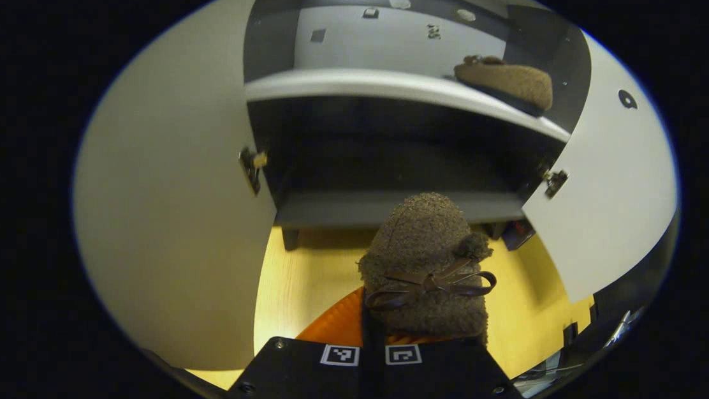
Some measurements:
which nearer the surface at column 454, row 303 or the surface at column 479, row 346 = the surface at column 479, row 346
depth offset the surface at column 390, row 127 relative to the surface at column 522, row 105 = 285 millimetres
distance from camera to the surface at column 445, row 71 = 346 millimetres
nearest pick (the surface at column 329, row 259, the surface at column 448, row 100) = the surface at column 448, row 100
line length the surface at column 390, row 127 to the surface at column 454, row 303 = 469 millimetres
